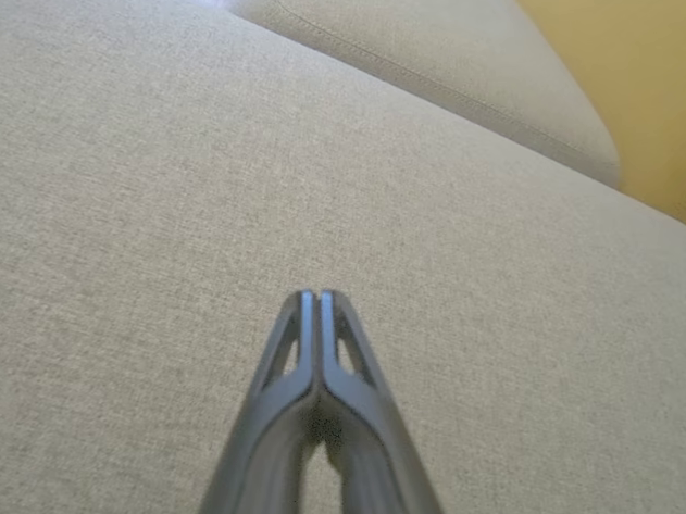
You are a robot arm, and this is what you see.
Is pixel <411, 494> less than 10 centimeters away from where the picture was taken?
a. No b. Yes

b.

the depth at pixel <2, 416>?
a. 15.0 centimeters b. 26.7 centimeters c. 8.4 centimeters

a.

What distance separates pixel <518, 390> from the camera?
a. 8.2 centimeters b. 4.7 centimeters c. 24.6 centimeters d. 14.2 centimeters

c.

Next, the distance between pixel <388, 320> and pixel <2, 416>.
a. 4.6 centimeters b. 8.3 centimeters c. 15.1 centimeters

c.

